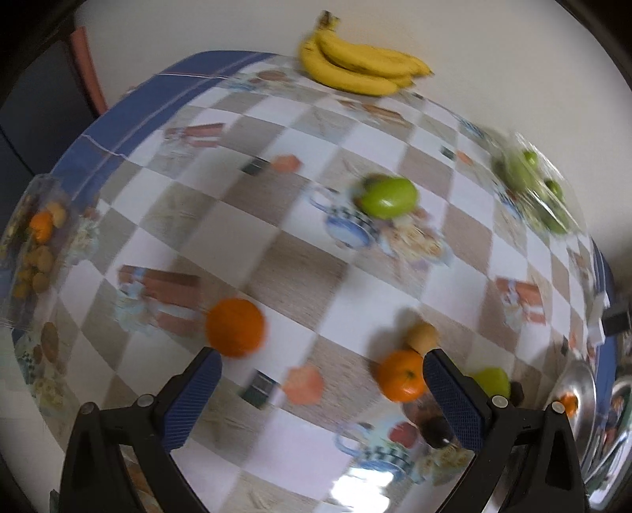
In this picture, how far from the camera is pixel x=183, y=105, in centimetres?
About 25.5 centimetres.

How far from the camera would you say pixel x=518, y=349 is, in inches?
About 7.2 inches.

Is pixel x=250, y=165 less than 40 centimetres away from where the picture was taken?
Yes.

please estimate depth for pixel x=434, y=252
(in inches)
About 8.2 inches.

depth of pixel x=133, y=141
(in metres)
About 0.226 metres.

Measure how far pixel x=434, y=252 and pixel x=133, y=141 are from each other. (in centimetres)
About 40.8 centimetres.

